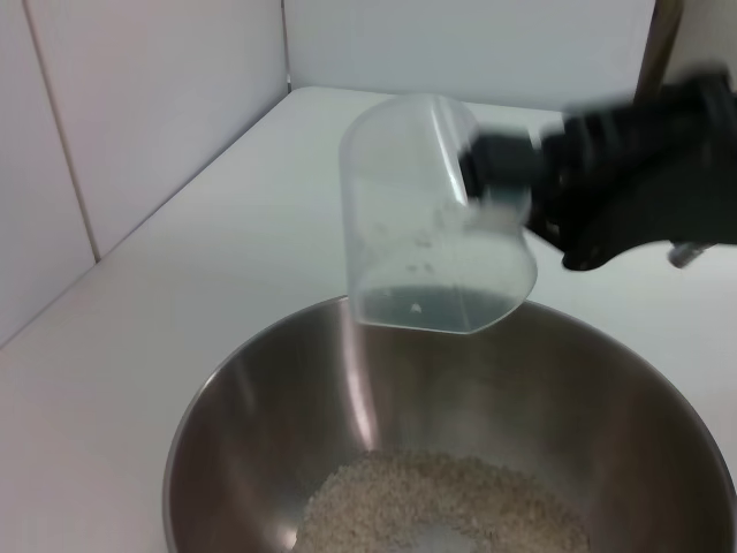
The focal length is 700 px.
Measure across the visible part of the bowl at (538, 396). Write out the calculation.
True size ≈ 21.4 cm
Edges: (180, 425), (704, 425)
Apparent size = 704 − 180 = 524 px
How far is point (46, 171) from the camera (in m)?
0.480
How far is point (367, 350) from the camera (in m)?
0.377
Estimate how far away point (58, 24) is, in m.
0.464
